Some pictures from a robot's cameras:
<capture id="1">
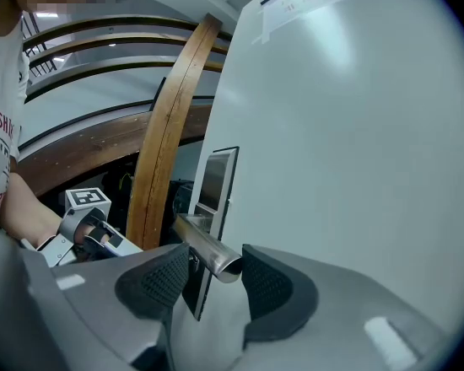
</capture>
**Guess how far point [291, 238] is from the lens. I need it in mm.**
113 mm.

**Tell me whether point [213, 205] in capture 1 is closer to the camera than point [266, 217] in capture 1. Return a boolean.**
False

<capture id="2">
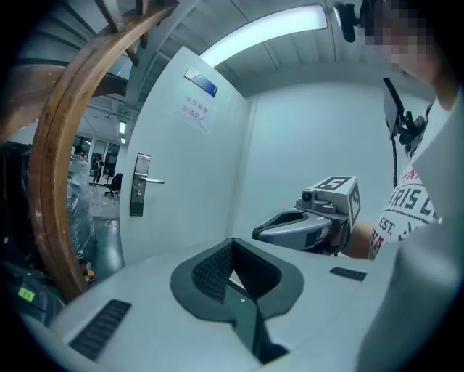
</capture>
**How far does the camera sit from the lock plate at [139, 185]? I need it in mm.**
490 mm.

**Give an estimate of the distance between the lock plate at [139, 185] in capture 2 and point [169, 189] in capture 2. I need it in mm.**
177 mm.

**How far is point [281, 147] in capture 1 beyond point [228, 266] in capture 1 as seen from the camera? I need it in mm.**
55 mm.

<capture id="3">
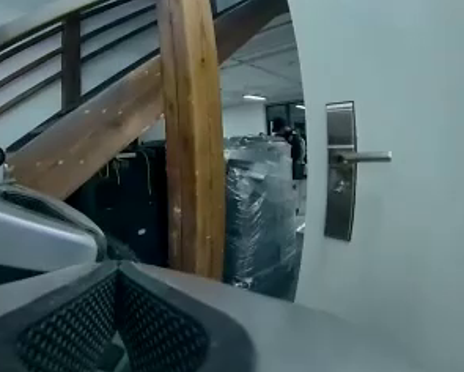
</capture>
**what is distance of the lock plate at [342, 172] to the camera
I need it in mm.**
642 mm.

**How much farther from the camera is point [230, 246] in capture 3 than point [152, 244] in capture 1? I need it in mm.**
930 mm.

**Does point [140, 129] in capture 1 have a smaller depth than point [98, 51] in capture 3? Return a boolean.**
True

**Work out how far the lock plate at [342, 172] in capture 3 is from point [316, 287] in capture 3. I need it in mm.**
333 mm.

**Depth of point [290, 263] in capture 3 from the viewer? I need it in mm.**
1755 mm.

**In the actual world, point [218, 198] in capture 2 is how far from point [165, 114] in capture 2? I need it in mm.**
732 mm.

